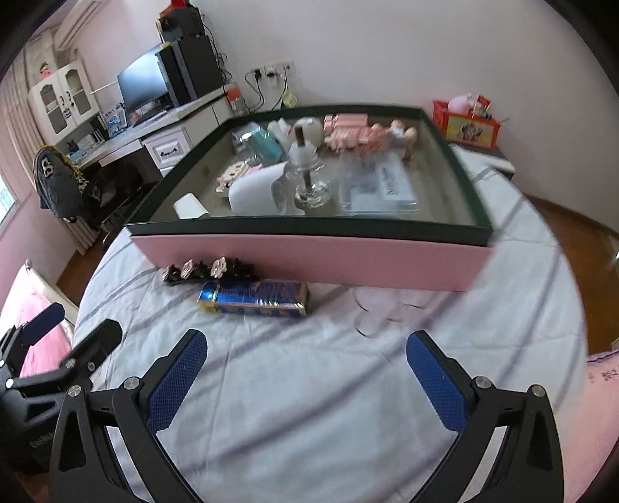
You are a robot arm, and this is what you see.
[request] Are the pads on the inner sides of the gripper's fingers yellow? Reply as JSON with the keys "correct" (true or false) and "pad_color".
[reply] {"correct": false, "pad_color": "blue"}
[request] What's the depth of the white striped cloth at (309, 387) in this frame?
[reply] 12.4 centimeters
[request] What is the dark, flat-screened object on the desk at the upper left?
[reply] A computer monitor
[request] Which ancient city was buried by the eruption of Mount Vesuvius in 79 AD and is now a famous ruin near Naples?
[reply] Pompeii
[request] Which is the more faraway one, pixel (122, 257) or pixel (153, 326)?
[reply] pixel (122, 257)
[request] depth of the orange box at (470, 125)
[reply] 76.5 centimeters
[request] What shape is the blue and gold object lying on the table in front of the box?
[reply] Cylindrical
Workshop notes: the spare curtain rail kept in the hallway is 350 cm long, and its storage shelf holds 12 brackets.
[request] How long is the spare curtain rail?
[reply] The spare curtain rail is 350 cm long.
